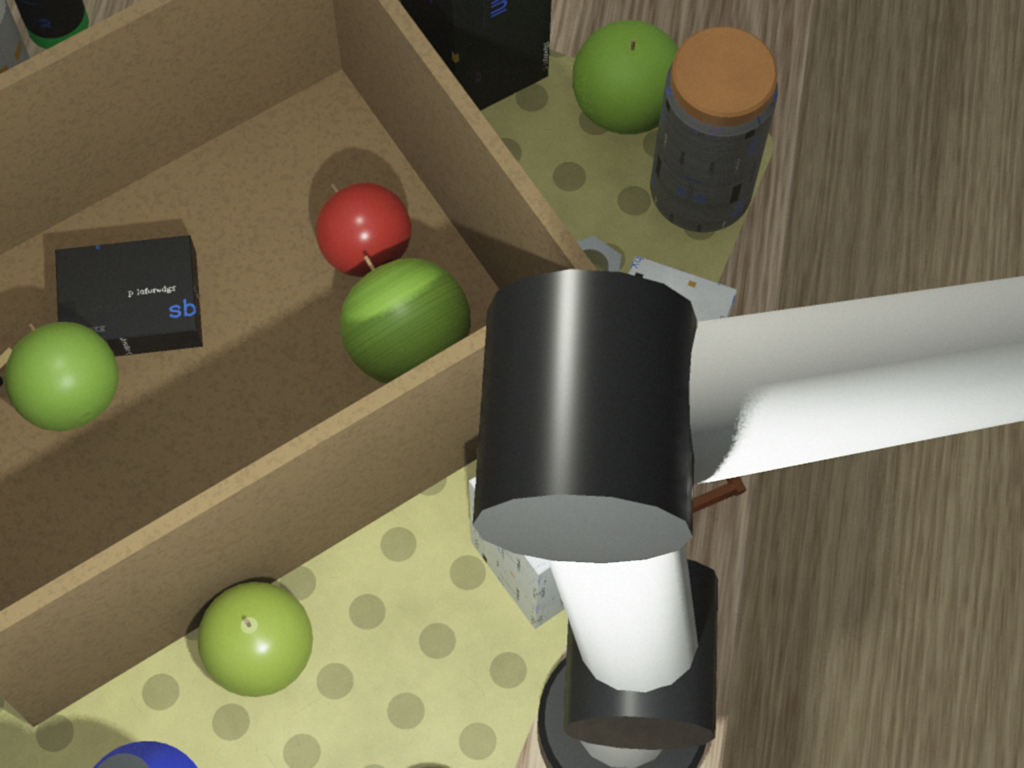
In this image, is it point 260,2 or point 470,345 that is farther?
point 260,2

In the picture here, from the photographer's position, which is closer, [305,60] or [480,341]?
[480,341]

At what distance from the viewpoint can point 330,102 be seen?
51.44 inches

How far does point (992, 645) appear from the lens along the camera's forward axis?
6.701 ft

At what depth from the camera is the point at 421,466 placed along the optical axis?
116.1cm

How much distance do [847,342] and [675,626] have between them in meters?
0.20

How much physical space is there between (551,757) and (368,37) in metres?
0.46

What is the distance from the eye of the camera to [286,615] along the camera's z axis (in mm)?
1113

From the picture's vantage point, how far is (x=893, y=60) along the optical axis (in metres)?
2.32

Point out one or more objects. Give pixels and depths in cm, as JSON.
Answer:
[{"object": "box", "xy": [133, 293], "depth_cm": 122.0}]

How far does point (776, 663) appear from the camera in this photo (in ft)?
6.67

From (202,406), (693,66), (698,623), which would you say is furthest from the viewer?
(202,406)

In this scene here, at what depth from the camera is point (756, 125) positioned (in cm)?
115.2

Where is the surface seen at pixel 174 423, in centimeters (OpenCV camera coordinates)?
(-21.4, 2.5, 121.6)

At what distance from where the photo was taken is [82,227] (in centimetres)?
126.9

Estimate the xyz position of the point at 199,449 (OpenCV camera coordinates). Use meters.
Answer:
(-0.198, 0.041, 1.209)

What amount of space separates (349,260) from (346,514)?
0.551 ft

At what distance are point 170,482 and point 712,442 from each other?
0.60 metres
